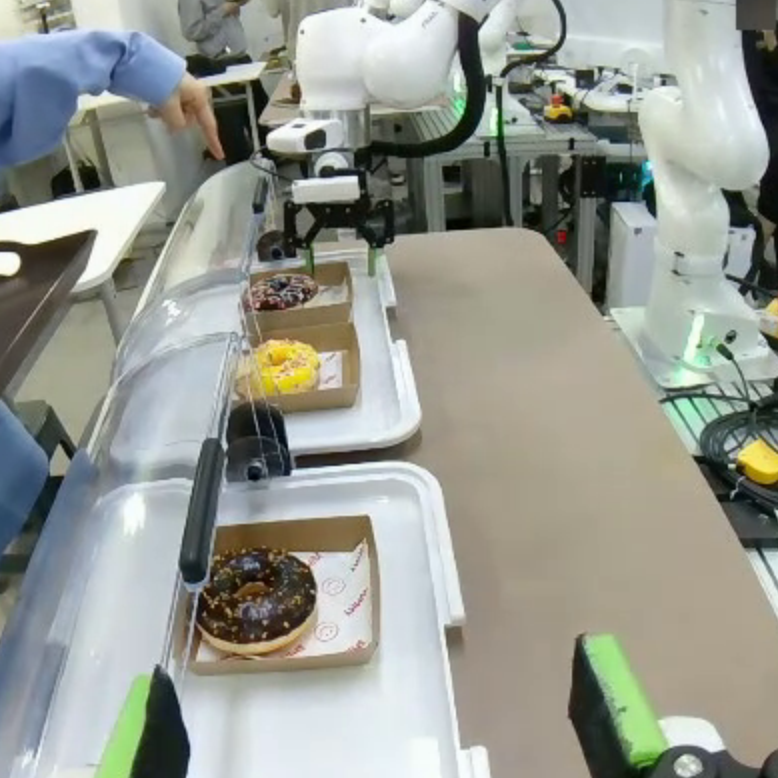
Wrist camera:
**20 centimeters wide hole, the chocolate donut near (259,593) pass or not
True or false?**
True

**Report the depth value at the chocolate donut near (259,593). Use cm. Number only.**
51.9

